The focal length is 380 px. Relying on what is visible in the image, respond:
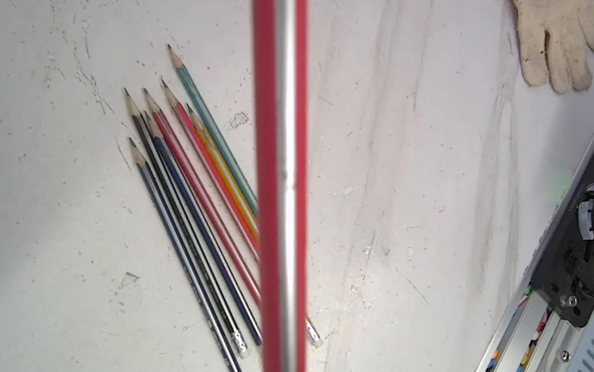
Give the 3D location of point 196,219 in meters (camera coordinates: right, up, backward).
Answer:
(-0.069, -0.022, -0.262)

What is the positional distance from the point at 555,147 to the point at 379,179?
0.680ft

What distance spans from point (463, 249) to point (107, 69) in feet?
1.02

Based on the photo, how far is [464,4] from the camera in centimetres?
37.8

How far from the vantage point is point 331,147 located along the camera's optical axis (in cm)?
30.9

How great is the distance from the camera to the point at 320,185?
30.1cm

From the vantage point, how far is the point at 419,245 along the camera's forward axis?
1.062 ft

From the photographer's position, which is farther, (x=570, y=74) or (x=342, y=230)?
(x=570, y=74)

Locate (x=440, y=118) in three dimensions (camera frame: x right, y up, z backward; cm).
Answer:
(12.7, 5.5, -35.0)

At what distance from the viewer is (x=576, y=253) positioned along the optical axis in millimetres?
370

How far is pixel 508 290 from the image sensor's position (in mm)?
349

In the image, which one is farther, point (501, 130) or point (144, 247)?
point (501, 130)

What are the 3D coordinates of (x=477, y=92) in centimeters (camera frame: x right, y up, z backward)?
(16.8, 8.0, -36.9)

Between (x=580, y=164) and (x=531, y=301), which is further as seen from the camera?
(x=580, y=164)

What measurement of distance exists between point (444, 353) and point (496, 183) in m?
0.15

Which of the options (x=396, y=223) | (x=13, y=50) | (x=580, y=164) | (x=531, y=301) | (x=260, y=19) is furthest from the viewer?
(x=580, y=164)

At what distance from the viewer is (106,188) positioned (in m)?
0.25

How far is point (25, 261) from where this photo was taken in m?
0.23

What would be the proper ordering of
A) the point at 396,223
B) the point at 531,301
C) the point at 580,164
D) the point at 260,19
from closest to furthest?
the point at 260,19 < the point at 396,223 < the point at 531,301 < the point at 580,164

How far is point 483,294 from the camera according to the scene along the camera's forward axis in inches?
13.32

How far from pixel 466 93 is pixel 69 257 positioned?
34.6 centimetres

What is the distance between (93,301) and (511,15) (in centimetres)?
43.9

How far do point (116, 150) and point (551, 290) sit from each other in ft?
1.28
